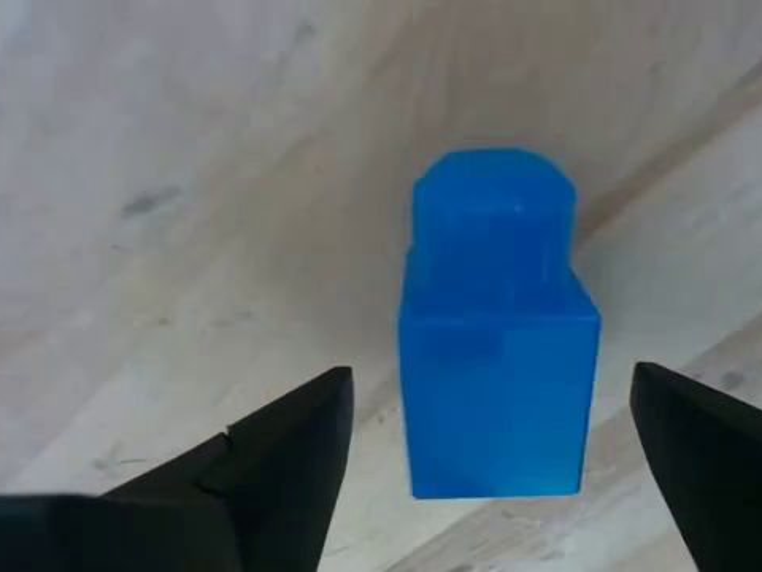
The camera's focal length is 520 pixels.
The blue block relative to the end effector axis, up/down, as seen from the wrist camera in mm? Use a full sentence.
The gripper-frame vertical offset from the gripper line to the blue block comes out to 23 millimetres up.

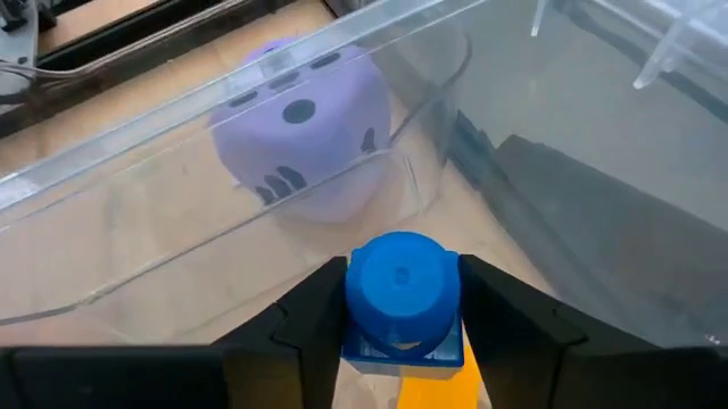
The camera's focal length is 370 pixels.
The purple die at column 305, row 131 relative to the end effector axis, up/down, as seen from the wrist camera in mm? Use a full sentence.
The gripper-frame vertical offset from the gripper line to the purple die at column 305, row 131 comes out to 29 millimetres up.

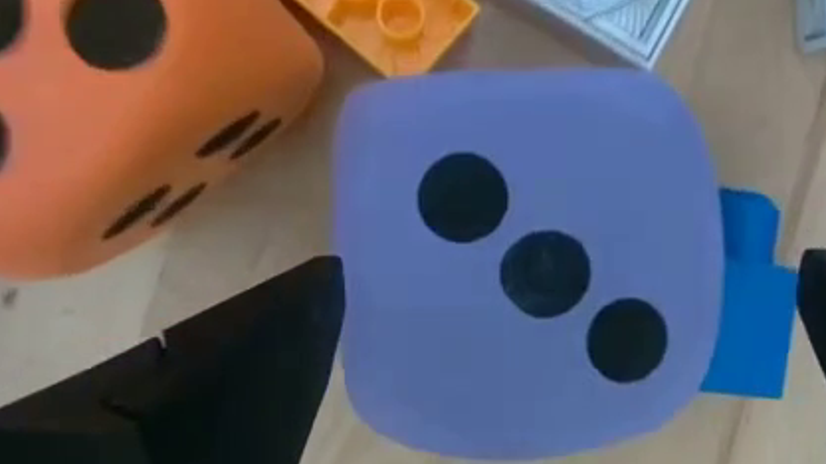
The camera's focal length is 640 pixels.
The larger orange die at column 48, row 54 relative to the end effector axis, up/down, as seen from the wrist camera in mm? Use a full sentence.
The gripper-frame vertical offset from the gripper line to the larger orange die at column 48, row 54 comes out to 36 millimetres up.

